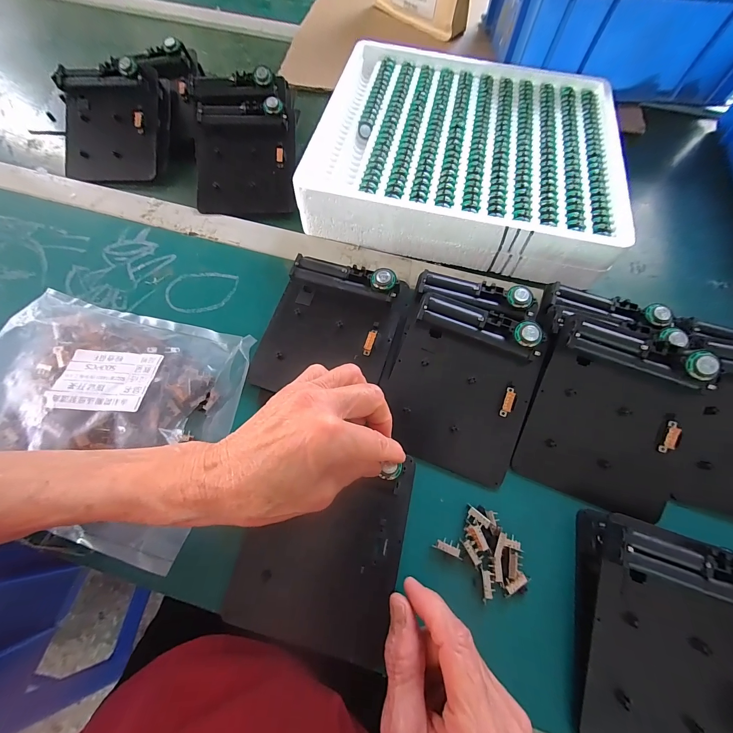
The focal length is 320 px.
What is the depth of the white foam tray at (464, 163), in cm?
36.9
